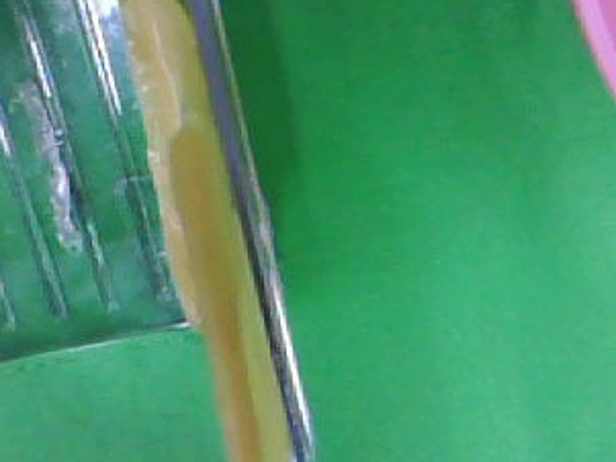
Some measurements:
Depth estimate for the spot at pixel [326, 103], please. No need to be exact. The depth is 8 inches.
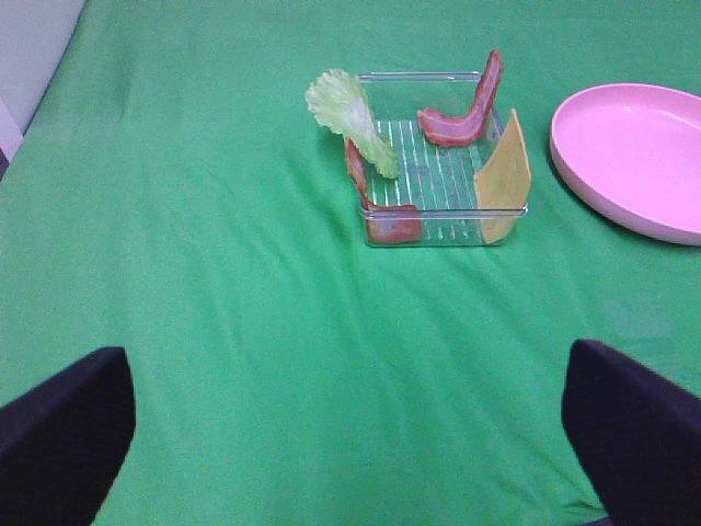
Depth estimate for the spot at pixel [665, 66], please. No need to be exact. The depth is 25 inches.
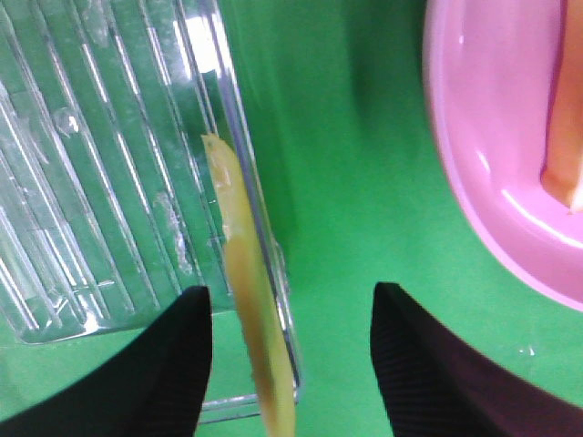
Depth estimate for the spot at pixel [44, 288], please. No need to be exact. The depth is 7 inches.
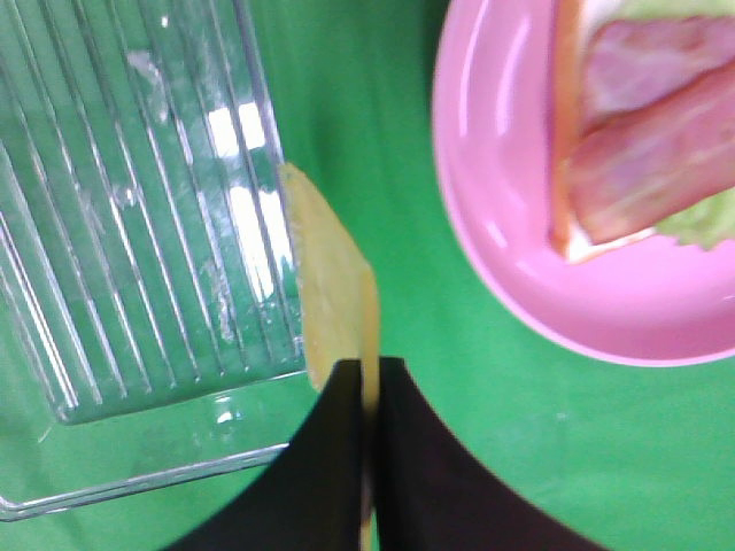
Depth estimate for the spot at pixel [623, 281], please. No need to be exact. The depth is 10 inches.
